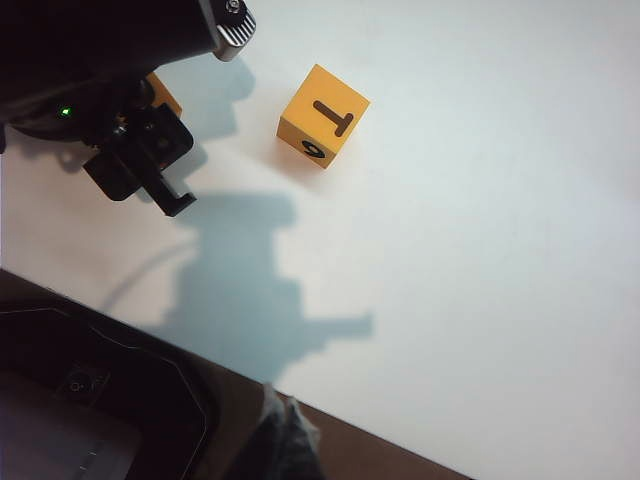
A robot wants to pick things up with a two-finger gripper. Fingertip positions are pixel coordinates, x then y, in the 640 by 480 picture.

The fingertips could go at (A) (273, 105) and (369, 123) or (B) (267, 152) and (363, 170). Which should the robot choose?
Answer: A

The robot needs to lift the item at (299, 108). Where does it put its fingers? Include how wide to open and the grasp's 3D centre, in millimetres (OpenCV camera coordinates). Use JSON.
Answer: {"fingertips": [[282, 96], [356, 147]], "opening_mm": 73, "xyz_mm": [-5, -95, 372]}

